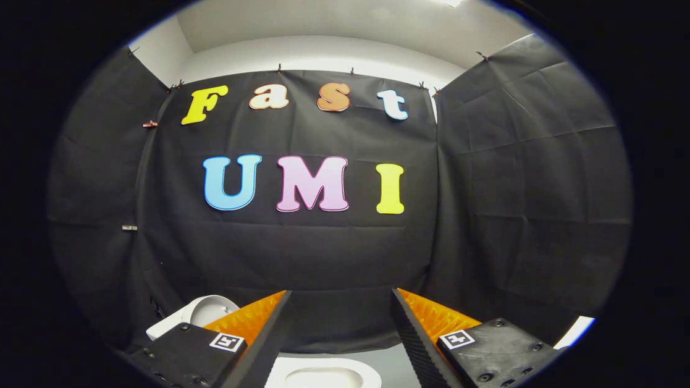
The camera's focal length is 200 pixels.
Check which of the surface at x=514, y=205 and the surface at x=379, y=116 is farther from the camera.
the surface at x=379, y=116
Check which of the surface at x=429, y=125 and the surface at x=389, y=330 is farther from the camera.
the surface at x=429, y=125
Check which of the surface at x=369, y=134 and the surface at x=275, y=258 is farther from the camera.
the surface at x=369, y=134
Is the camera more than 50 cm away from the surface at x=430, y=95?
yes
